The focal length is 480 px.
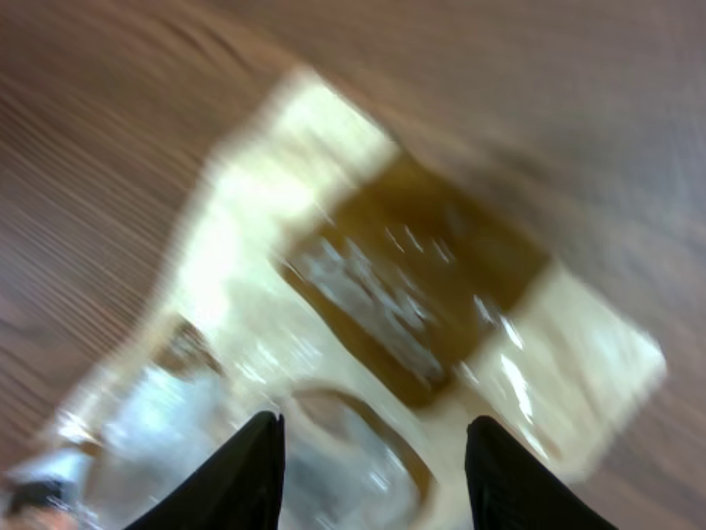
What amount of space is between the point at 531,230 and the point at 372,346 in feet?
0.225

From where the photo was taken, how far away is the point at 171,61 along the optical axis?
7.88 inches

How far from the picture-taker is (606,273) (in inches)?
5.73

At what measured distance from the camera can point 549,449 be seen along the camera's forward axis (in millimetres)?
153

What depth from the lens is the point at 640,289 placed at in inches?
5.61

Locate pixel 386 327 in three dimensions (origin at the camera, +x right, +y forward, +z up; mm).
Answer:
(12, 171, -22)

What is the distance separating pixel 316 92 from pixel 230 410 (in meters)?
0.129

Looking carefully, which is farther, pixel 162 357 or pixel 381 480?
pixel 162 357

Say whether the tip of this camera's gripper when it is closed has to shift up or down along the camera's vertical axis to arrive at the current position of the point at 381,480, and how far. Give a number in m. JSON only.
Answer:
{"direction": "down", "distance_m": 0.044}

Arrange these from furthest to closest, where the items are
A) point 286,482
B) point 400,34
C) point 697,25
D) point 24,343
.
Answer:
point 24,343 → point 286,482 → point 400,34 → point 697,25

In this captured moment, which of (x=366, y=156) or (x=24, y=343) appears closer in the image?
(x=366, y=156)

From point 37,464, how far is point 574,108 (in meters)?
0.278

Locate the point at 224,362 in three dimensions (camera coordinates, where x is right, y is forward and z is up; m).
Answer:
(-0.051, 0.195, -0.039)

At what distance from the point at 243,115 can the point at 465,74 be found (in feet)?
0.284

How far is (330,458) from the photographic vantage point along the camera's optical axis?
0.589 feet

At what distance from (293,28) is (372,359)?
0.417 feet

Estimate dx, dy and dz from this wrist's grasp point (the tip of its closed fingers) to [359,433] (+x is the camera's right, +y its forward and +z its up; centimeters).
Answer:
(-0.3, 8.1, -2.8)

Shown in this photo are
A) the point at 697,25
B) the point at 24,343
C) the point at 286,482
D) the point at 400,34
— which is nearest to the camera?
the point at 697,25

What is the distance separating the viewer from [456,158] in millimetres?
161

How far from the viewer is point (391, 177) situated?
0.553 ft

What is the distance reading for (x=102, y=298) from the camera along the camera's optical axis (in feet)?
0.711

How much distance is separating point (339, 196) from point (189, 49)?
0.090 m

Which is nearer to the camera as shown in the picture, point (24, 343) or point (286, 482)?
point (286, 482)

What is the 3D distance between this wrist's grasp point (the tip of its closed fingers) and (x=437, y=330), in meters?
0.075

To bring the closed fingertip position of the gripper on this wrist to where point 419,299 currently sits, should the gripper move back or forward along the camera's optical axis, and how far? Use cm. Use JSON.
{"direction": "forward", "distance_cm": 7.2}

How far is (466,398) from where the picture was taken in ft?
0.531

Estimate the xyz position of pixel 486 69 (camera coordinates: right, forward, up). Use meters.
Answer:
(0.045, 0.157, 0.065)
